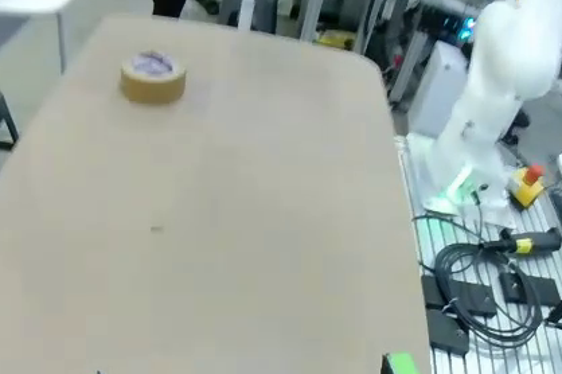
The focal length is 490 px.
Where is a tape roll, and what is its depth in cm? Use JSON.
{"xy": [153, 76], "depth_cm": 75.0}
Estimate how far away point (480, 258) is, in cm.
84.4
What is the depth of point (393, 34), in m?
2.596
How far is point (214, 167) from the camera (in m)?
0.698
